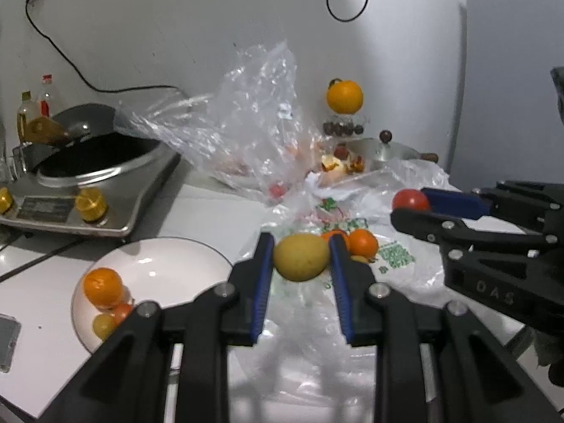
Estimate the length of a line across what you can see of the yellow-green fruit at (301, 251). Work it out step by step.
Physical span: about 2.1 cm
Edges: (301, 233), (301, 281)
Span in pixels = 281 - 233 = 48 px
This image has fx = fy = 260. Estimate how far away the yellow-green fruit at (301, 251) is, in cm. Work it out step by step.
Distance from the camera = focal length * physical span / span in pixels = 260 * 2.1 / 48 = 11.4 cm
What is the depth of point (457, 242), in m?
0.11
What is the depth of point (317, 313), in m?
0.22
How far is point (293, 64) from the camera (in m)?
0.46
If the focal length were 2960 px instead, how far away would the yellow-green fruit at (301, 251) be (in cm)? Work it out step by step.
Distance from the camera = focal length * physical span / span in pixels = 2960 * 2.1 / 48 = 129.5 cm
